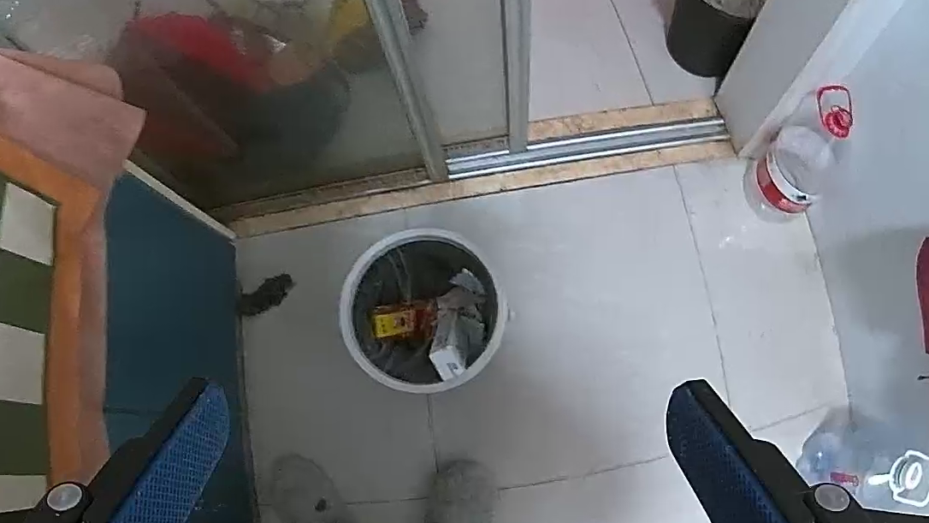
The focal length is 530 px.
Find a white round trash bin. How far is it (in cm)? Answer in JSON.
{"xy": [357, 335], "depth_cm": 79.7}
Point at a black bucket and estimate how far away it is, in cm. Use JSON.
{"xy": [711, 18], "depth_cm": 95.2}
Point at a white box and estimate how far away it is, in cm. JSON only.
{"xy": [447, 353], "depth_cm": 72.8}
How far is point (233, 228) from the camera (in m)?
1.135
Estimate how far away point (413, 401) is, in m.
0.983
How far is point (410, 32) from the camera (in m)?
0.676
